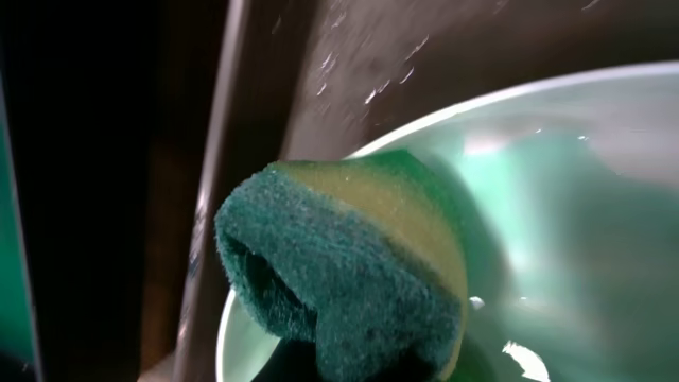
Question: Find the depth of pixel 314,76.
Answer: 8.8 centimetres.

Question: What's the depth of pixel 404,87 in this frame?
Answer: 8.3 centimetres.

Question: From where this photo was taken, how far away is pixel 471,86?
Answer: 8.0 centimetres.

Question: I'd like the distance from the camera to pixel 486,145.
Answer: 7.5 centimetres.

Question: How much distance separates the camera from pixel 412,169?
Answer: 7.9 centimetres.

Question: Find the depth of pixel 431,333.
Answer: 6.6 centimetres.

